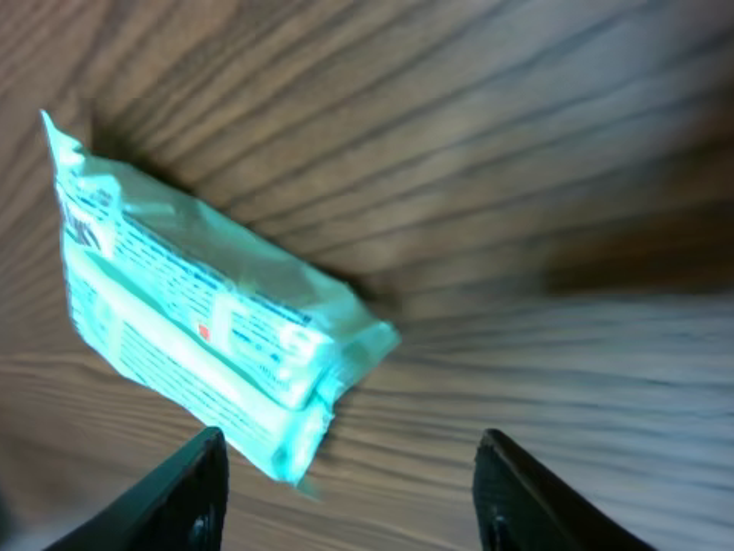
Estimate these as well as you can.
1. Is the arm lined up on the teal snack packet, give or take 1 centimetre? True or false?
False.
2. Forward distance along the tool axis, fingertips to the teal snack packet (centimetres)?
About 4.4 centimetres.
